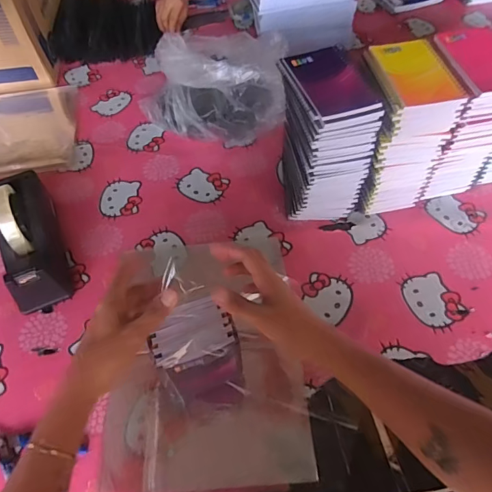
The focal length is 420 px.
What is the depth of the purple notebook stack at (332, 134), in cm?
63.7
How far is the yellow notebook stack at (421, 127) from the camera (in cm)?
63.9
